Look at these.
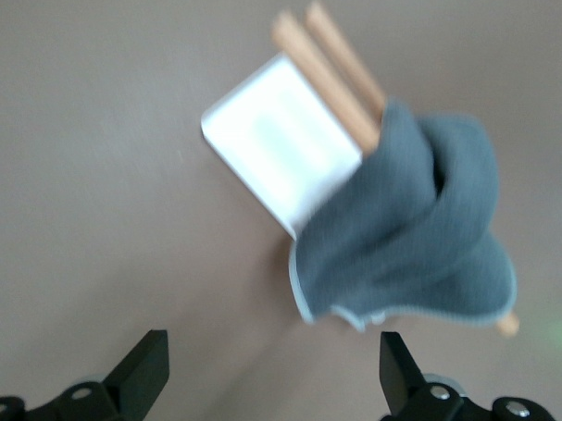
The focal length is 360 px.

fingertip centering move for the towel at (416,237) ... Right by 78 millimeters / up by 39 millimeters
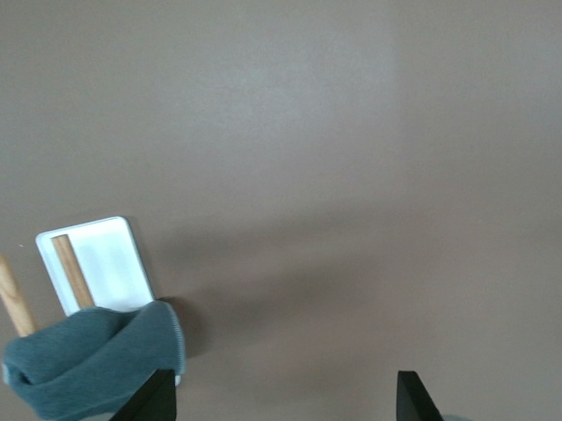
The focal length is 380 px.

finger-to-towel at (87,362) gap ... 300 millimeters
